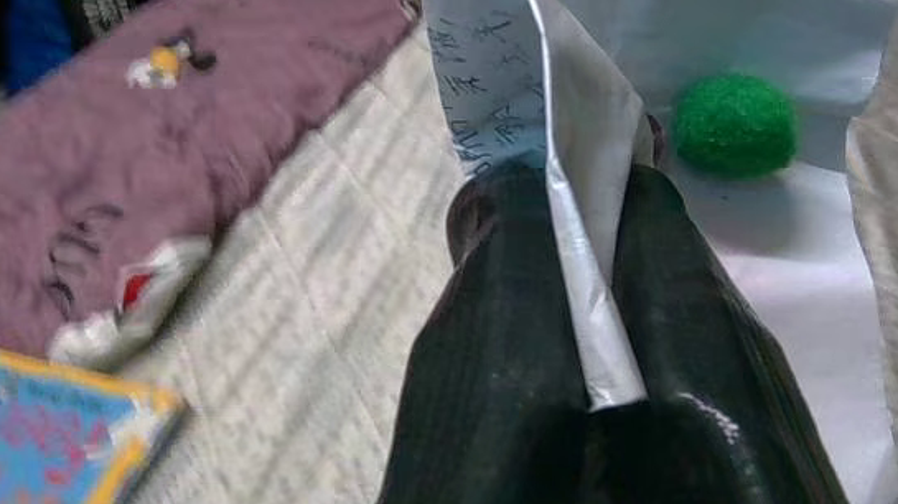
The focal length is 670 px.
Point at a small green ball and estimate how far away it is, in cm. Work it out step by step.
Pixel: (737, 126)
Endpoints: (669, 126), (796, 126)
Apparent span = 796 - 669 = 127 px
True span ≈ 2.1 cm
Distance from the camera = focal length * true span / apparent span = 670 * 2.1 / 127 = 11.1 cm
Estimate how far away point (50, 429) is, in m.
0.47
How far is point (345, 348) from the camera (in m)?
0.53
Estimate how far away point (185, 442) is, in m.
0.47
